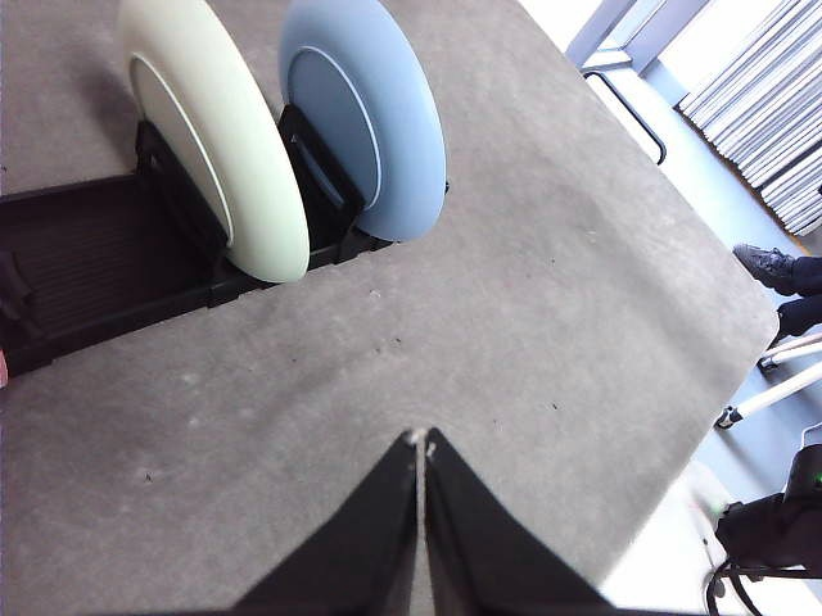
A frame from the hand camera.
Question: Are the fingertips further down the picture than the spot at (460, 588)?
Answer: no

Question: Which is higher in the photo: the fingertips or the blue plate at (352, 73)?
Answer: the blue plate at (352, 73)

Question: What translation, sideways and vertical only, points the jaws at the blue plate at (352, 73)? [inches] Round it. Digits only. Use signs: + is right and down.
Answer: (-2, -3)

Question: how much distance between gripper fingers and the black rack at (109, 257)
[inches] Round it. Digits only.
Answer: 14

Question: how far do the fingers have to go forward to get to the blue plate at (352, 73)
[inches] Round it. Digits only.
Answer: 12

